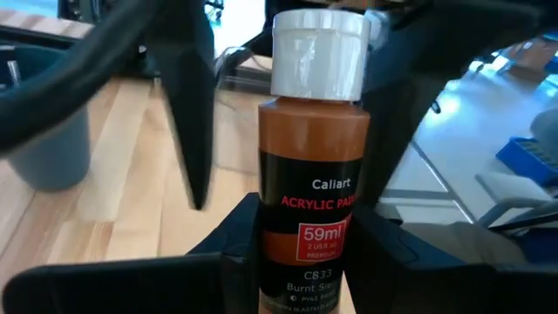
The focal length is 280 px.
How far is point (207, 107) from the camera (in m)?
0.099
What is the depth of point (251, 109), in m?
0.508
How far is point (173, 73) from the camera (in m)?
0.087
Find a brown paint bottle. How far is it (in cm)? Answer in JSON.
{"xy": [312, 122], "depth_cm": 7.1}
